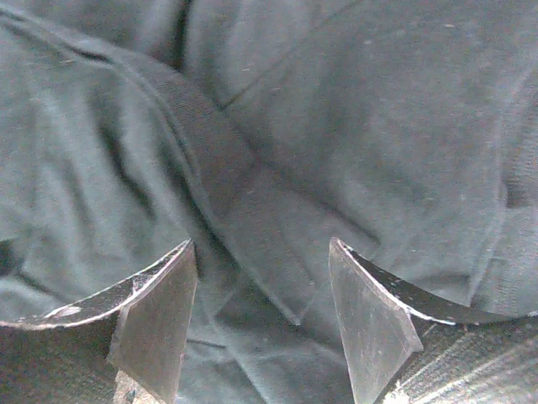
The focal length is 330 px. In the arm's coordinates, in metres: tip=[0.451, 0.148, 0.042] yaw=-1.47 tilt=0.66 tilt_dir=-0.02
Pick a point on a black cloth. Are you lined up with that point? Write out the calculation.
Black cloth: at (374, 125)
Spot straight below the gripper: (259, 232)
Error right in the image ≈ 0.060 m
Error up in the image ≈ 0.054 m
Image right, in the arm's axes = (cos(yaw), sin(yaw)) = (cos(-1.47), sin(-1.47)) = (0.101, -0.995)
Image up, in the arm's axes = (-sin(yaw), cos(yaw)) = (0.995, 0.101)
Move = error right * image right + error up * image up = 0.060 * (0.101, -0.995) + 0.054 * (0.995, 0.101) = (0.060, -0.054) m
New position = tip + move = (0.451, 0.148) + (0.060, -0.054) = (0.511, 0.094) m
Length of the move = sqrt(0.060^2 + (-0.054)^2) = 0.081 m
Lined up (within 0.02 m)? 0.081 >= 0.02, so no
